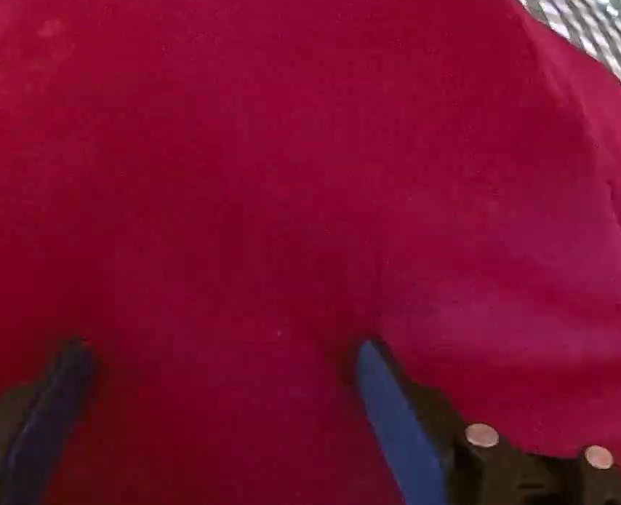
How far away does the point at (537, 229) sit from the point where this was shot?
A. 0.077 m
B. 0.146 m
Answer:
B
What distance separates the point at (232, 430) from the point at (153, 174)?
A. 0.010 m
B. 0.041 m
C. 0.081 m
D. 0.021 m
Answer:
C
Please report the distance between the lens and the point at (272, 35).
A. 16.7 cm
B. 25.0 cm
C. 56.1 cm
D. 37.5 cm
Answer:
A
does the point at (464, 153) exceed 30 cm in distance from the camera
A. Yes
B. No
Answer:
B
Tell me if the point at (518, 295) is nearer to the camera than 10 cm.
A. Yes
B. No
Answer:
B
